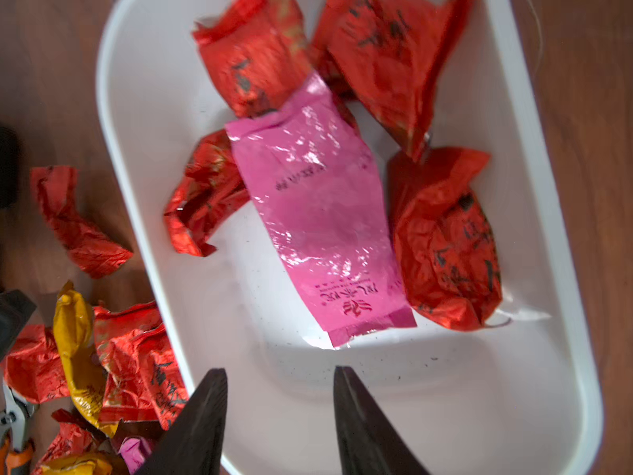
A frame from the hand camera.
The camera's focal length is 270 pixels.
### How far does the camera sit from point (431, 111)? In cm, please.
~12 centimetres

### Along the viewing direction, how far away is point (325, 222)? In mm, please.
~132 millimetres

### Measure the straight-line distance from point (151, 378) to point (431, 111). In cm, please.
~21 centimetres

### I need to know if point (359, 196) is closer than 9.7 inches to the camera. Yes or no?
yes

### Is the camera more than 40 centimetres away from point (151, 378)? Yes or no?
no

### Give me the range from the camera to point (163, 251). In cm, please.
~13 centimetres

